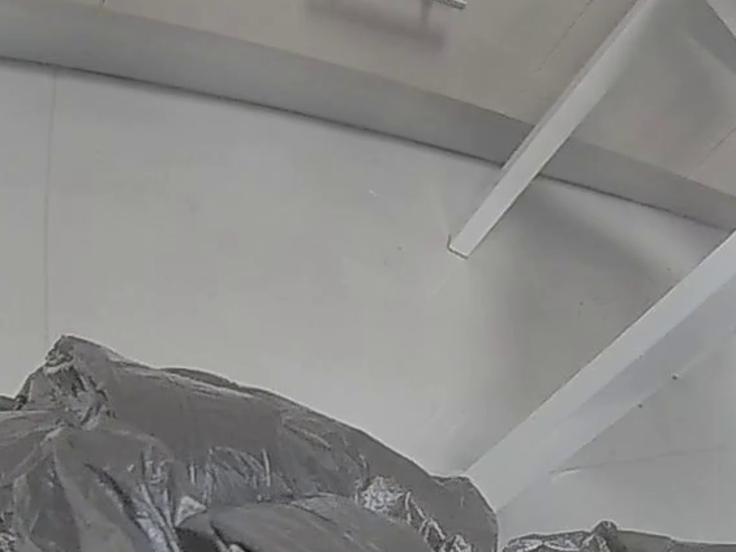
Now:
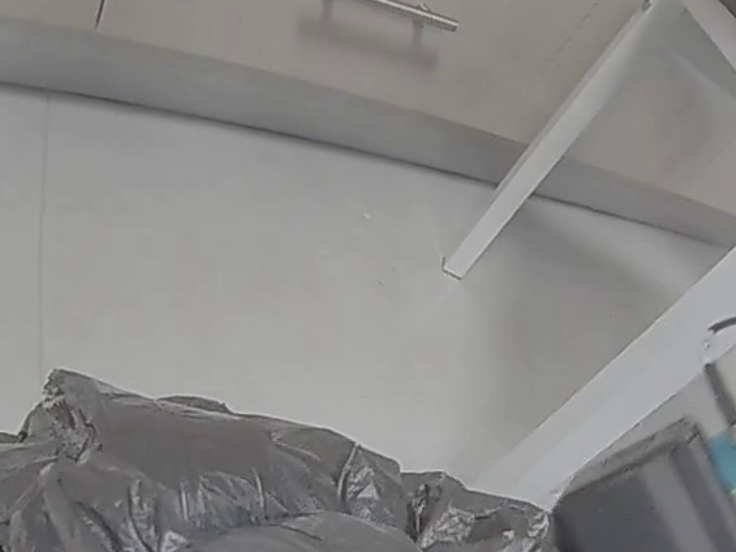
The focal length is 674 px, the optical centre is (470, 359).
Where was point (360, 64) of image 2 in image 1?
[367, 41]
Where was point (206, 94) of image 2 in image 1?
[213, 70]
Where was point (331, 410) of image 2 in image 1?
[336, 387]
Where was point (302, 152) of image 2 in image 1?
[309, 130]
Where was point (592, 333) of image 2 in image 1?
[597, 315]
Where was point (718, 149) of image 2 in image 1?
[726, 131]
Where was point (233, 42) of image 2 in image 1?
[241, 18]
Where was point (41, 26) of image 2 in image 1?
[47, 1]
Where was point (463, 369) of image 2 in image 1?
[467, 347]
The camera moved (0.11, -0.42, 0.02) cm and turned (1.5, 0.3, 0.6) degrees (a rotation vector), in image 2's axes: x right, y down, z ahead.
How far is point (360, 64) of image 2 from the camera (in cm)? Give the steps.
In image 1: (367, 41)
Lens distortion: too large to triangulate
Depth by eye ~ 62.4 cm
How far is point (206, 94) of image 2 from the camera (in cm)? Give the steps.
In image 1: (213, 70)
Lens distortion: too large to triangulate
Depth by eye ~ 62.0 cm
